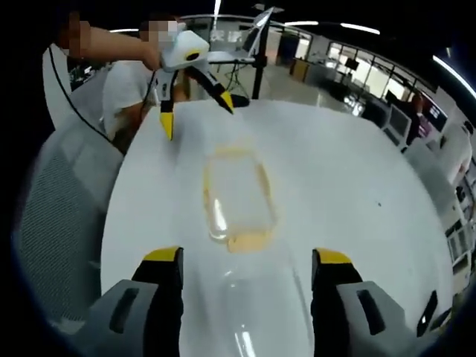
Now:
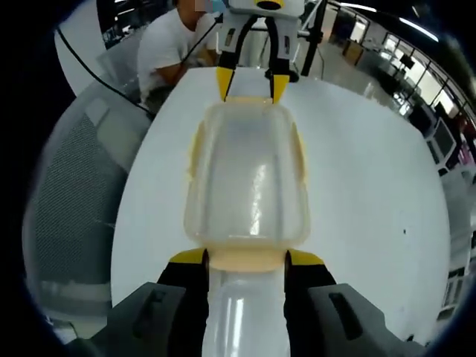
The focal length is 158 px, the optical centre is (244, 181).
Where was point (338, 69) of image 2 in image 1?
[287, 88]
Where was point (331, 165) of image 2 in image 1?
[291, 167]
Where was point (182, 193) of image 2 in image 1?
[162, 214]
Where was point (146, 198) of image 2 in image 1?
[128, 226]
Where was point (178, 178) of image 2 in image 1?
[155, 202]
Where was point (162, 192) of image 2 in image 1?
[143, 217]
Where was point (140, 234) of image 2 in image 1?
[128, 260]
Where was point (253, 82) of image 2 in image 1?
[209, 112]
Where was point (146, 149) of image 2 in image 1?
[121, 182]
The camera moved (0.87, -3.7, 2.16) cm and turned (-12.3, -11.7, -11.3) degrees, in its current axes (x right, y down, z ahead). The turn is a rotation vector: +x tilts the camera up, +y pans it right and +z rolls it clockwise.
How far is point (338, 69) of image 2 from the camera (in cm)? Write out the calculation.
Same point in image 1: (287, 88)
Lens distortion: too large to triangulate
Depth by eye: about 229.9 cm
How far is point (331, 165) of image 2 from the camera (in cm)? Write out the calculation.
Same point in image 1: (291, 167)
Lens distortion: too large to triangulate
Depth by eye: about 25.9 cm
